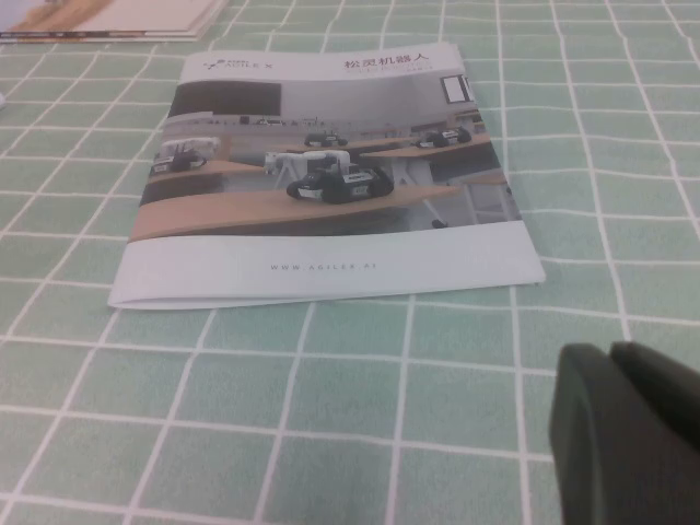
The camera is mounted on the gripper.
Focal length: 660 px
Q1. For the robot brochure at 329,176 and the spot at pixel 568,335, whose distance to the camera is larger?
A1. the robot brochure at 329,176

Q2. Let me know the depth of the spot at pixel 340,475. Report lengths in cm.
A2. 25.4 centimetres

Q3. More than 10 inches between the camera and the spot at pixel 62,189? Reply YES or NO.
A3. YES

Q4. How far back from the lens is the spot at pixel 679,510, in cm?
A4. 6.4 centimetres

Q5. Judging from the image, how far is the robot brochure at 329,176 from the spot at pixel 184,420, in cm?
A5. 18.4 centimetres

